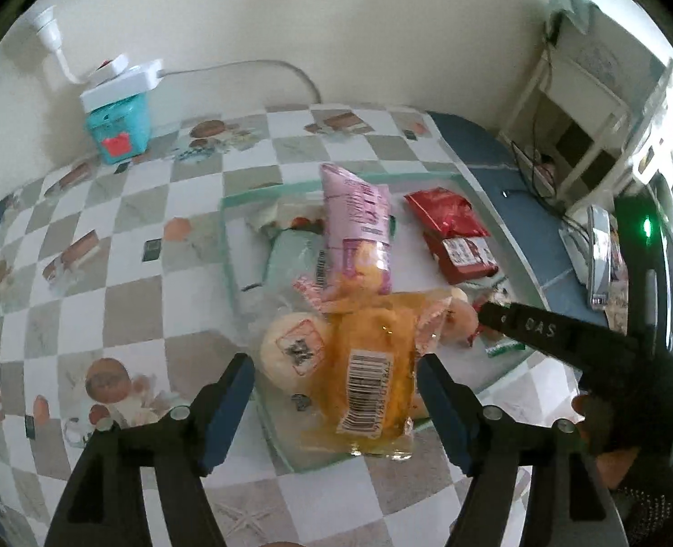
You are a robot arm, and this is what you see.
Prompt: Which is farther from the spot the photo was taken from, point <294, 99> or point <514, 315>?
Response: Point <294, 99>, it's more distant.

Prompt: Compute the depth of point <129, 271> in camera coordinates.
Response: 211 millimeters or so.

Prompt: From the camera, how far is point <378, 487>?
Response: Somewhere near 164 millimeters.

